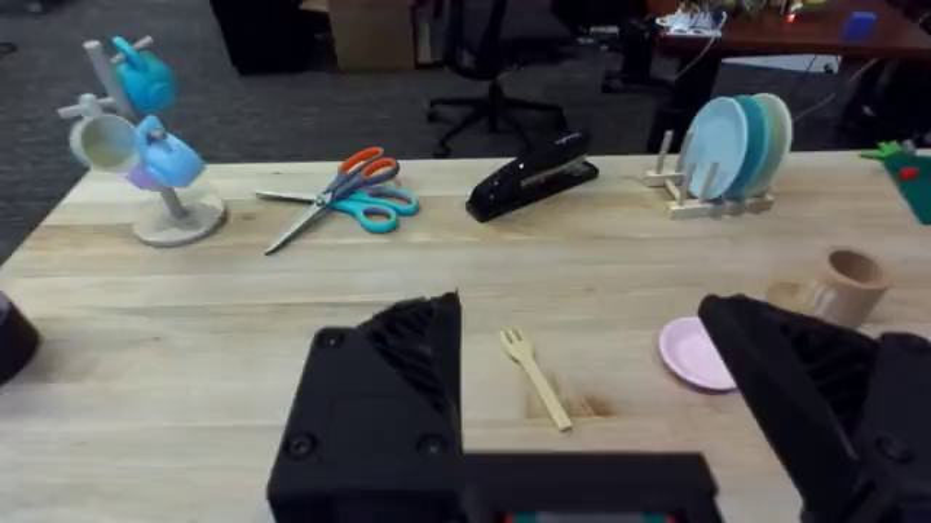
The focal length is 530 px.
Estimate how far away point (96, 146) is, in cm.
51.5
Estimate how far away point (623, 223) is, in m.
0.618
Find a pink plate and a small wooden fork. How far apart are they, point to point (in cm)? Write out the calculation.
Pink plate: pixel (691, 353), depth ≈ 47.2 cm
Small wooden fork: pixel (537, 379), depth ≈ 45.6 cm
Gap across the image ≈ 14.1 cm
Depth gap = 47.2 − 45.6 = 1.6 cm
Straight-line distance = √(gap across the image² + depth gap²) = √(14.1² + 1.6²) = 14.2 cm
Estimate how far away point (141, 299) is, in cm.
53.2
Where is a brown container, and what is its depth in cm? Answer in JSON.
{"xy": [847, 284], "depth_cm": 45.9}
